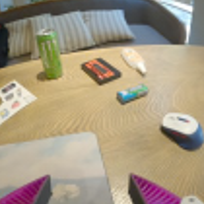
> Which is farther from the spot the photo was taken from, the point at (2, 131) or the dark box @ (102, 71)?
the dark box @ (102, 71)
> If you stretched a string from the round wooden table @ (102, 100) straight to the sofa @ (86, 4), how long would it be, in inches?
48.8 in
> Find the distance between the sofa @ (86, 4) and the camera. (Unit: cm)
132.1 cm
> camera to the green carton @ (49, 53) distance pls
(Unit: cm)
44.8 cm
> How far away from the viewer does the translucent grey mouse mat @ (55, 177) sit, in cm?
28.0 cm
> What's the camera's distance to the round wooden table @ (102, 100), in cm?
43.3 cm
